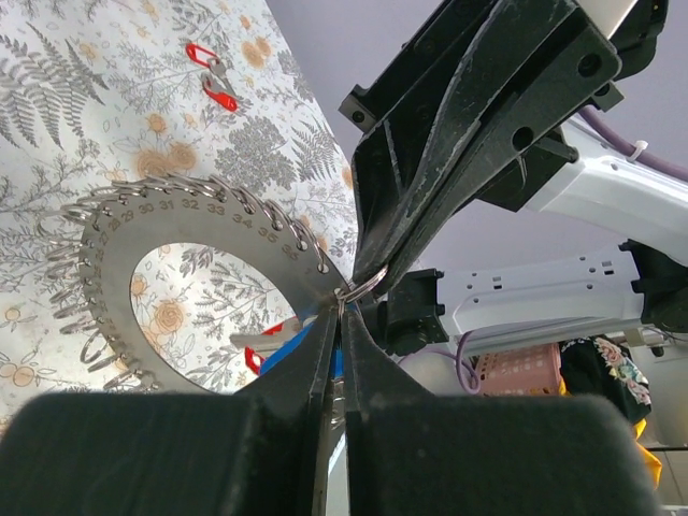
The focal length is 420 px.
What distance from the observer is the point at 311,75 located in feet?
2.42

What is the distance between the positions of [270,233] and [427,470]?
5.84 inches

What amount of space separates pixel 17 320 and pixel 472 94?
12.32 inches

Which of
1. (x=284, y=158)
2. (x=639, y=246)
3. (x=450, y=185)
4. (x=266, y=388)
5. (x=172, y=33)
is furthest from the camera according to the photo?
(x=284, y=158)

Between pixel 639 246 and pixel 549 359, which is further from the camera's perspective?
pixel 549 359

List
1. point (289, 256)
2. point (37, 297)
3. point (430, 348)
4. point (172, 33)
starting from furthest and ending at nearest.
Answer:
point (430, 348), point (172, 33), point (37, 297), point (289, 256)

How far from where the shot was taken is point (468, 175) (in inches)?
6.05

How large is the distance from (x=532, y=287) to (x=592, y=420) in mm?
434

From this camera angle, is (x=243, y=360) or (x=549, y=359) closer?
(x=243, y=360)

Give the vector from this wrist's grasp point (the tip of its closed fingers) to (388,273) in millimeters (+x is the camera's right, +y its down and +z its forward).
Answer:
(19, -15, 2)

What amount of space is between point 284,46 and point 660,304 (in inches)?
24.38

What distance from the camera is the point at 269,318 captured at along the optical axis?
0.47 metres

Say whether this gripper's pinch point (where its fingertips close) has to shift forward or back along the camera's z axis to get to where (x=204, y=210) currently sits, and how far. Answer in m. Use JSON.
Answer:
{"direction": "forward", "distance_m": 0.025}

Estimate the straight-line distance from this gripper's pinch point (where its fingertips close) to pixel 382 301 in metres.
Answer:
0.40

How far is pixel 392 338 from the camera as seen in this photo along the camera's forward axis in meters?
0.49

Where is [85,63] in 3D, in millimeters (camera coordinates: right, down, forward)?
(-236, -181, 374)

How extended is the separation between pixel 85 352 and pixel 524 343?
0.75 meters

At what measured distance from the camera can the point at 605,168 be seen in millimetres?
293

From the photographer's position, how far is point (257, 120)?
1.815 feet

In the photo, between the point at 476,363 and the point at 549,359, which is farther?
the point at 476,363

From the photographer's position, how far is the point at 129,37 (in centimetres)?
42.3

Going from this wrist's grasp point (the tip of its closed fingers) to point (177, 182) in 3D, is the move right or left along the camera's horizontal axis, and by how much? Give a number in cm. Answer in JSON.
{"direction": "left", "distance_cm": 6.6}

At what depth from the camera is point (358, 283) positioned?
154 mm

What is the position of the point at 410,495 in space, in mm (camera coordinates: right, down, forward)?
(5, 17, 30)

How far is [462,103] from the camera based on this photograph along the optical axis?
149mm

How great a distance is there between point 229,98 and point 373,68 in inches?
11.46

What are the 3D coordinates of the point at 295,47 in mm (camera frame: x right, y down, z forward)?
(-90, -376, 725)
